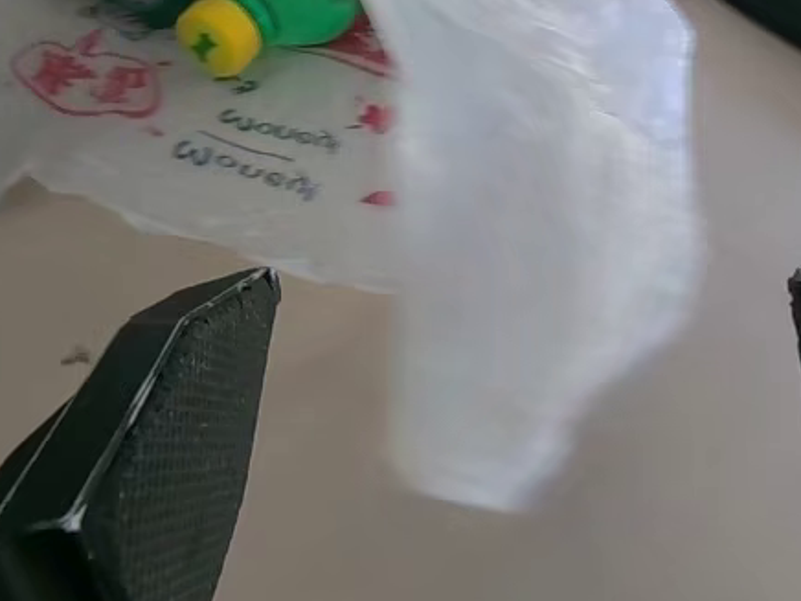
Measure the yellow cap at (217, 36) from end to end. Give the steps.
Physical size ≈ 2.4 cm
Opposite edges: (196, 55), (245, 12)
Size in the image = √((245 − 196)² + (55 − 12)²) = 65 px
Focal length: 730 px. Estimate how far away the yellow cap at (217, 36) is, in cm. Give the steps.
Distance = focal length × physical size / size in the image = 730 × 2.4 / 65 = 27.0 cm
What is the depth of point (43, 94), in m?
0.288
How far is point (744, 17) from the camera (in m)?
0.424
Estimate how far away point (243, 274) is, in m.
0.096
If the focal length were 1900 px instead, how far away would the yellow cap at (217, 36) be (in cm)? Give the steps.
Distance = focal length × physical size / size in the image = 1900 × 2.4 / 65 = 70.2 cm
